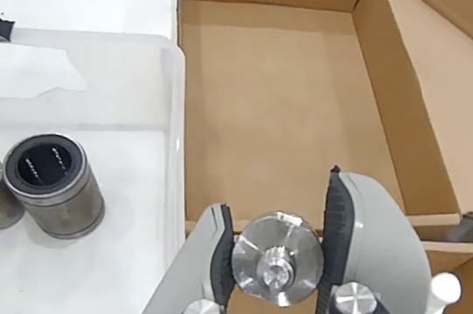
### Horizontal direction for moving the stubby cylindrical bearing at x=38, y=171 to the cardboard box at x=395, y=75? (left/right)
A) right
B) left
A

### quick one: in the image, would the cardboard box at x=395, y=75 go down or up to get to the stubby cylindrical bearing at x=38, y=171?
A) up
B) down
B

